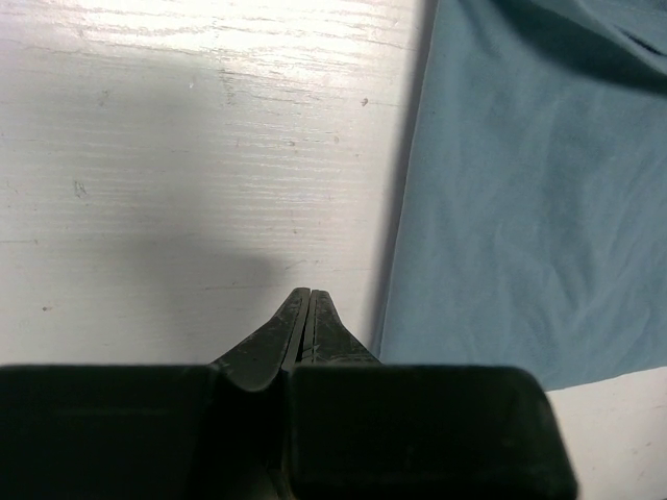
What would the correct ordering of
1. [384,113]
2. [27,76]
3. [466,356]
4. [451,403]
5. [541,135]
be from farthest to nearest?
[466,356] > [541,135] > [384,113] > [27,76] > [451,403]

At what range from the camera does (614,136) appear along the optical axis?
0.667 ft

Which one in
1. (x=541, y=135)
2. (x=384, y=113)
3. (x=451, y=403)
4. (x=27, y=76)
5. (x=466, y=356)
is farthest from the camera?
(x=466, y=356)

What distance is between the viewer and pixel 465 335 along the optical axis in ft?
0.727

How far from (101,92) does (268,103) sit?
0.185 ft

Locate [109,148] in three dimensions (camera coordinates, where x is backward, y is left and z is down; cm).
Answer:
(-14.3, 7.6, -3.7)

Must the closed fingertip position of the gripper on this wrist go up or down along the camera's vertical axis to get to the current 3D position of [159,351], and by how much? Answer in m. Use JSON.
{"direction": "down", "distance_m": 0.027}

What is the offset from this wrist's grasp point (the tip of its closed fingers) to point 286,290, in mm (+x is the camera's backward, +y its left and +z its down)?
(-40, 13, 0)

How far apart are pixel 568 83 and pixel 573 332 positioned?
144 mm

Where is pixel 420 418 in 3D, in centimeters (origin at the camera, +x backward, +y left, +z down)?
(-3.2, -0.7, 1.3)

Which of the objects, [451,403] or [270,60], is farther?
[270,60]

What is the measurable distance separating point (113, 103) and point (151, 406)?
0.136 metres

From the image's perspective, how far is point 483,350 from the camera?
228 mm

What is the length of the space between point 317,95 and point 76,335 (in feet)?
0.454

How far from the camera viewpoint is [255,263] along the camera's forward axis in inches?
7.06

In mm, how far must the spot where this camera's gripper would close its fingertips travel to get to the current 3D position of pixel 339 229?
47

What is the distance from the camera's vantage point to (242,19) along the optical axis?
0.139m

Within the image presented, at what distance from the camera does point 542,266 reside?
0.724 ft

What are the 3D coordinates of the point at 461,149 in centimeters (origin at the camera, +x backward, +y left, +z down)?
(-18.6, -6.2, -4.8)

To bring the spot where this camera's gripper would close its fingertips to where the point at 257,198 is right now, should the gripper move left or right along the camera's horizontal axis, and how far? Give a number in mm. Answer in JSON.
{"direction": "left", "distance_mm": 22}

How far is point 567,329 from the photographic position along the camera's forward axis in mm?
242

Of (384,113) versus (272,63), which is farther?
(384,113)

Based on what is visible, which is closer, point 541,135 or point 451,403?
point 451,403

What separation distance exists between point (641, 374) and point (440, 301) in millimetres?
237

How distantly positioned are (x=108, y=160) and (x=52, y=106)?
0.075 ft

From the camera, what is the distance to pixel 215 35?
0.139 m

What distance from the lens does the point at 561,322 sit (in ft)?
0.781
